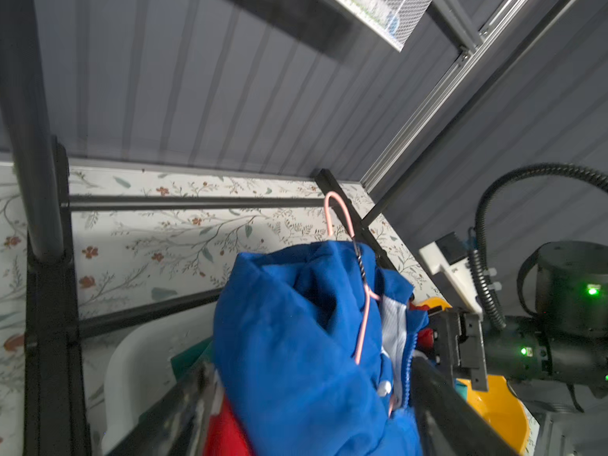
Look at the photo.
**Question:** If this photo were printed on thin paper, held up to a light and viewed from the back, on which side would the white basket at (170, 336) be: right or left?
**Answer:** Right.

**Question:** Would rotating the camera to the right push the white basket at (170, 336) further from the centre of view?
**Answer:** Yes.

